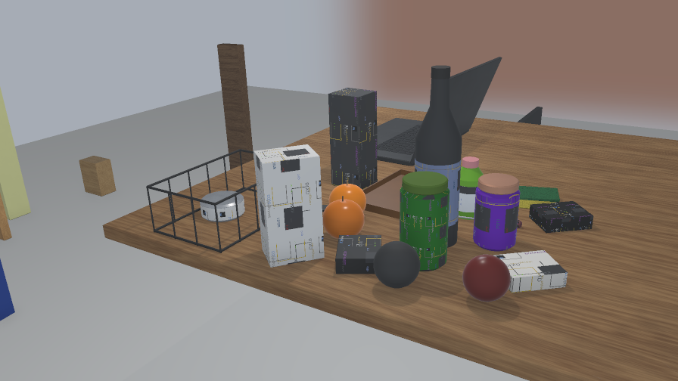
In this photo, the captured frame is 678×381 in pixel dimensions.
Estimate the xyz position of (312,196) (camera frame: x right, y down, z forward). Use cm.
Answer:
(-4.3, 1.0, 91.9)

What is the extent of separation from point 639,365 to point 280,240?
52.8cm

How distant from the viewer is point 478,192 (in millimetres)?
953

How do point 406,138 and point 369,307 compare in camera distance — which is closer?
point 369,307

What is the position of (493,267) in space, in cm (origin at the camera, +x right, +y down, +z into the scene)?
(21.3, 10.7, 79.5)

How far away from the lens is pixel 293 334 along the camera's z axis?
2301 mm

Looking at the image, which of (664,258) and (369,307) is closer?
(369,307)

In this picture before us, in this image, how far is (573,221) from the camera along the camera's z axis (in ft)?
3.358

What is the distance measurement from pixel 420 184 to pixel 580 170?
0.624 metres

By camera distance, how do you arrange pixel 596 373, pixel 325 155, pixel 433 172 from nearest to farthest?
pixel 596 373 < pixel 433 172 < pixel 325 155

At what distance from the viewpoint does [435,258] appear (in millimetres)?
901

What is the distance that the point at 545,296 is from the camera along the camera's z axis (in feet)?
2.737

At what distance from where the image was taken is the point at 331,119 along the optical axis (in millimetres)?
1221

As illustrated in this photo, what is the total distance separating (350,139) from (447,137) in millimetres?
329

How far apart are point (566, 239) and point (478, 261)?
278 millimetres

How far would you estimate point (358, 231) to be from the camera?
3.309ft

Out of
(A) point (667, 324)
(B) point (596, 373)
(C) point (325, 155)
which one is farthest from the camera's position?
(C) point (325, 155)

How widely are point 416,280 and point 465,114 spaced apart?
756 mm

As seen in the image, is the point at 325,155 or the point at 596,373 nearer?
the point at 596,373

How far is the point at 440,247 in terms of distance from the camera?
2.945 feet

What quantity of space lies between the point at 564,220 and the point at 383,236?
32.1 centimetres

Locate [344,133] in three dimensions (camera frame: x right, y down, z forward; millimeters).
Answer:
(12, -120, 1213)

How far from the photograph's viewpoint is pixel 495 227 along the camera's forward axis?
3.107ft
